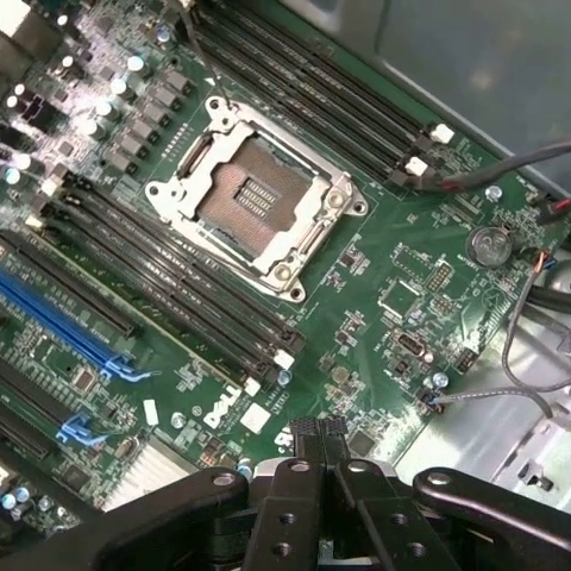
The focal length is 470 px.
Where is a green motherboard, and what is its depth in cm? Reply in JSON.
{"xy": [399, 309], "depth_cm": 24.7}
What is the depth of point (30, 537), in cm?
25.1
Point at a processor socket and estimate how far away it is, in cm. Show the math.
Pixel: (253, 196)
Opposite edges: (187, 151), (319, 244)
Size in pixels = √((319 - 187)² + (244 - 151)²) = 161 px
Physical size ≈ 8.4 cm
Distance from the camera = focal length · physical size / size in pixels = 470 · 8.4 / 161 = 24.5 cm
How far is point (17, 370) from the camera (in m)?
0.26
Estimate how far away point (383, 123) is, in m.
0.24
